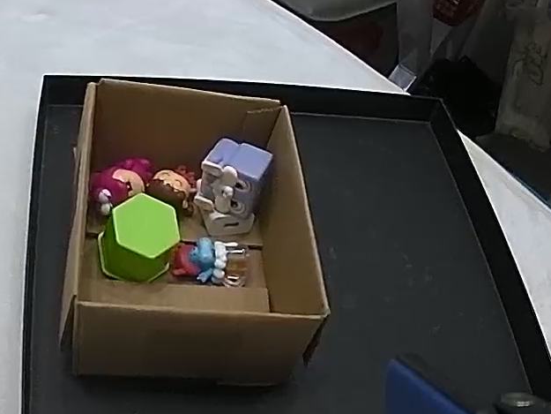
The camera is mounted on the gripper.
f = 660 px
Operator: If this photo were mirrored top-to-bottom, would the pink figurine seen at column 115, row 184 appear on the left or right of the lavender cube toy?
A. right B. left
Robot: B
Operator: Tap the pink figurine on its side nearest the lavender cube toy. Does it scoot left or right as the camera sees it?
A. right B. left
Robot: B
